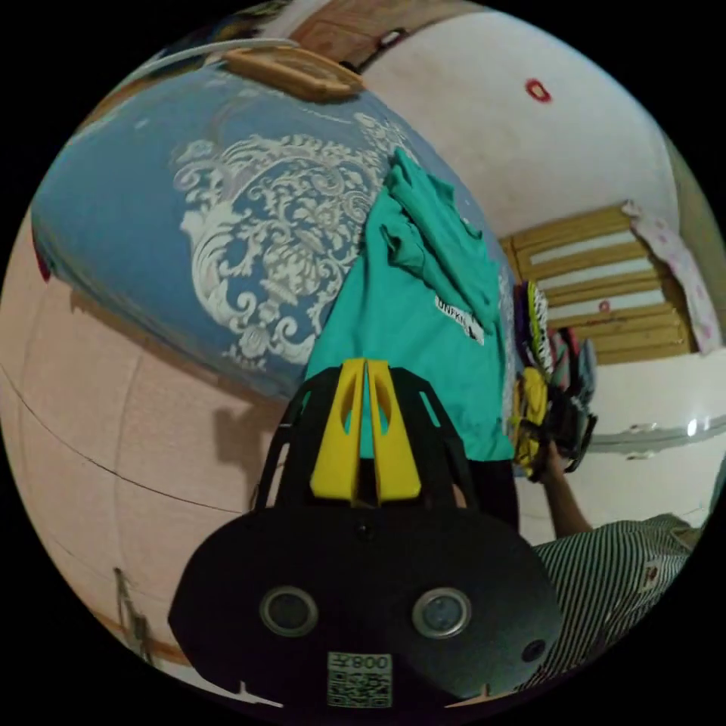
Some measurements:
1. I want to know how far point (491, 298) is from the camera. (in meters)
Approximately 0.641 m.
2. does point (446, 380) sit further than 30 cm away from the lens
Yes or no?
Yes
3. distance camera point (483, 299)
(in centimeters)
About 61.4 cm.
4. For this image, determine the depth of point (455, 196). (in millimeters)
Somewhere near 657 mm.
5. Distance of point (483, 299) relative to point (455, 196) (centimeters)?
~49.1 cm
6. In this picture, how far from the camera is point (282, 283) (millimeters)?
It's about 245 mm away.
